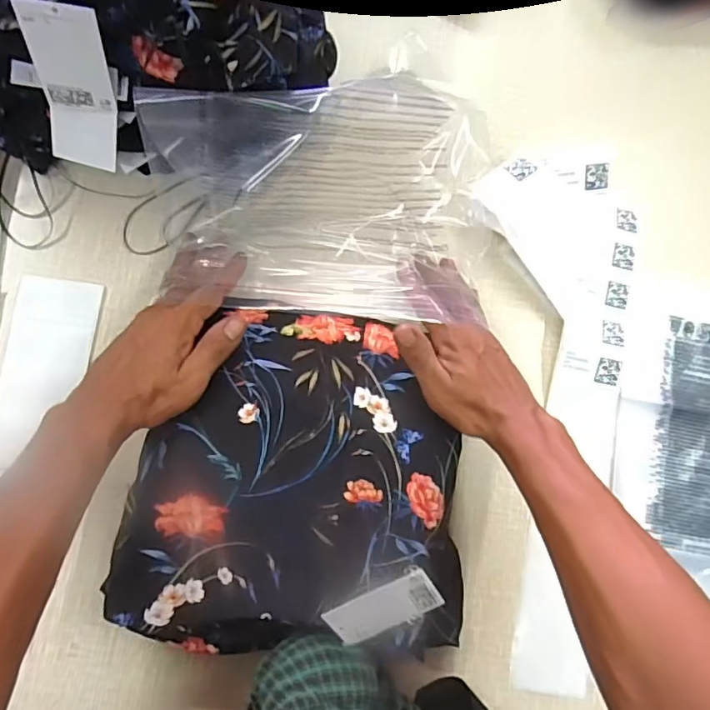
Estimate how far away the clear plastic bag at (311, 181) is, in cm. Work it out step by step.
Endpoints: (149, 163), (488, 163)
True size ≈ 27.9 cm
Apparent size = 488 - 149 = 339 px
Focal length ≈ 520 px
Distance from the camera = focal length × true size / apparent size = 520 × 27.9 / 339 = 42.8 cm
